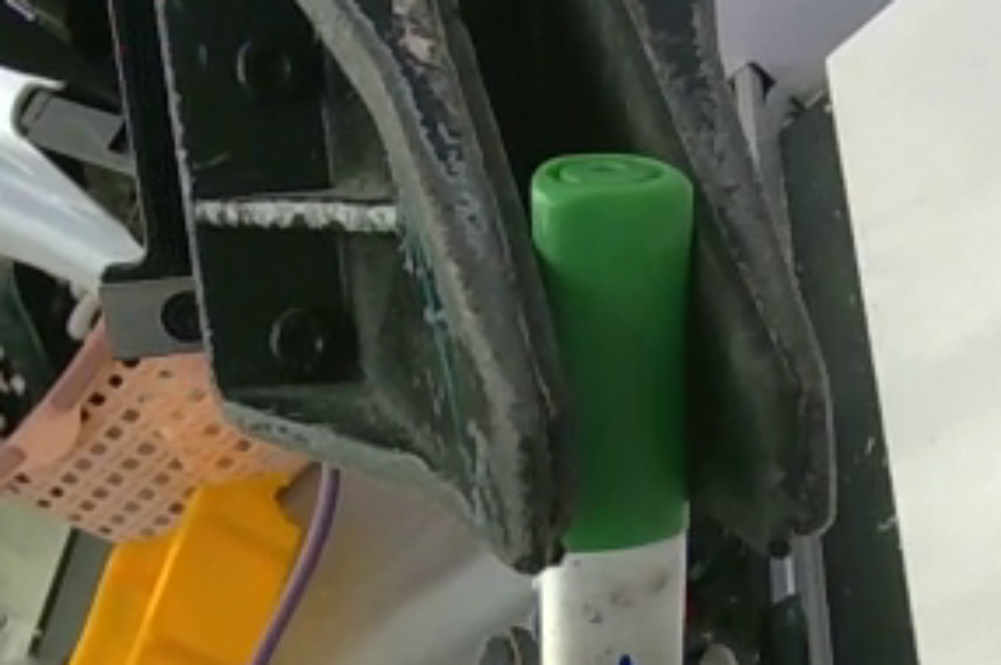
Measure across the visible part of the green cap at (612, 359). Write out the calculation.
Actual span ≈ 3.1 cm
Opposite edges: (612, 155), (612, 547)
Span in the image = 547 - 155 = 392 px
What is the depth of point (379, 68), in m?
0.107
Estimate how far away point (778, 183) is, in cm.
67.2
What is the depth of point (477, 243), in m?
0.098
